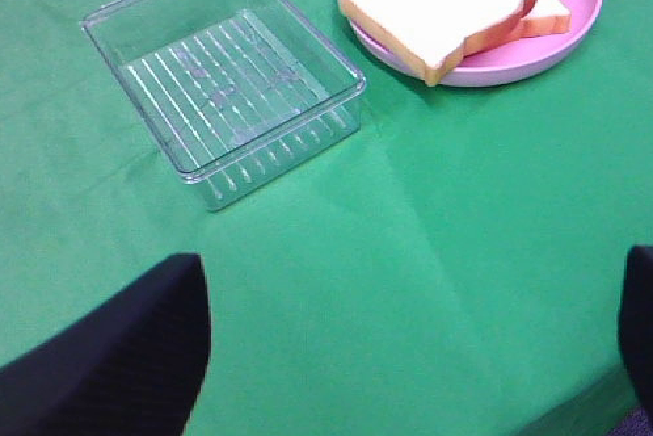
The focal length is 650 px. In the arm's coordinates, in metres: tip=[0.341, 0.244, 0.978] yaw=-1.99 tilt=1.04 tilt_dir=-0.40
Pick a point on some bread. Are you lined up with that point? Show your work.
Bread: pixel (447, 3)
Where the gripper would land if lowered straight down: below the image
Offset right in the image ≈ 0.026 m
Offset up in the image ≈ 0.341 m
Image right, in the arm's axes = (cos(yaw), sin(yaw)) = (cos(-1.99), sin(-1.99)) = (-0.407, -0.913)
Image up, in the arm's axes = (-sin(yaw), cos(yaw)) = (0.913, -0.407)
Move = offset right · image right + offset up · image up = 0.026 · (-0.407, -0.913) + 0.341 · (0.913, -0.407) = (0.301, -0.163) m
New position = tip + move = (0.341, 0.244) + (0.301, -0.163) = (0.642, 0.081) m
Distance to move = √(0.301² + (-0.163)²) = 0.342 m
Lined up (within 0.02 m)? 0.342 ≥ 0.02, so no
